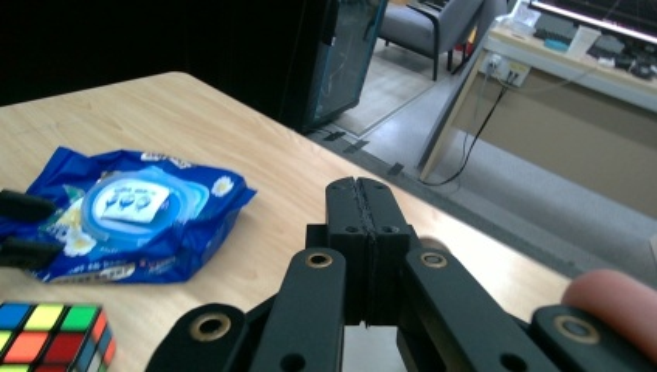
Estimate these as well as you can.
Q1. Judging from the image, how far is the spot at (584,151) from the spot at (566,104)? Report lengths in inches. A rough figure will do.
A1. 8 in.

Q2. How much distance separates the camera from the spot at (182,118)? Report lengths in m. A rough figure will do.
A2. 0.51 m.

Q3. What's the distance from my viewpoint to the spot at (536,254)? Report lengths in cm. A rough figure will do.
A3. 139 cm.

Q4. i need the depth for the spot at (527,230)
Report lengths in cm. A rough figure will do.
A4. 152 cm.

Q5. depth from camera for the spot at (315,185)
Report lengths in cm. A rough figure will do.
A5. 45 cm.

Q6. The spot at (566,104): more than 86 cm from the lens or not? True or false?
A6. True.

